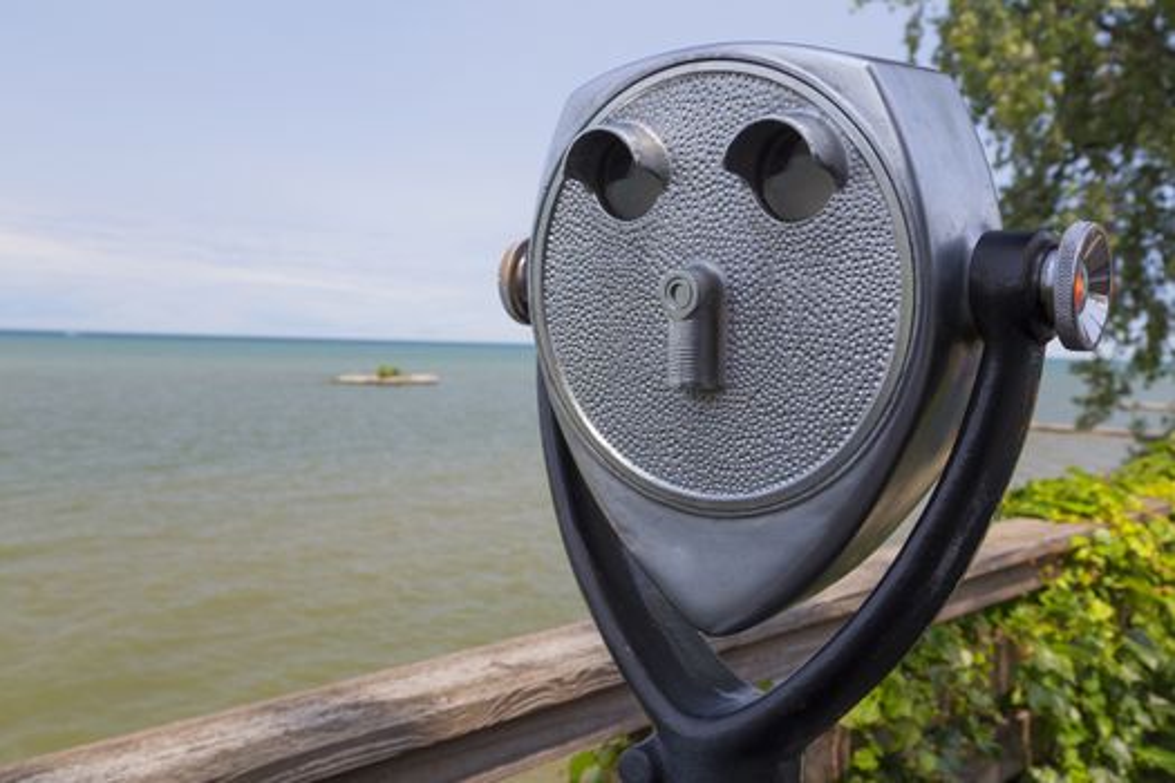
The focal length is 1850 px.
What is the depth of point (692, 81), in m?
1.288
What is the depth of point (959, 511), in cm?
125.9
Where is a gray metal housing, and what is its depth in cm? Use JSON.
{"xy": [923, 383], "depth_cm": 119.9}
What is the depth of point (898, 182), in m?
1.189
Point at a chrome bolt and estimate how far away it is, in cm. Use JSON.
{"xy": [1079, 285], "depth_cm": 121.4}
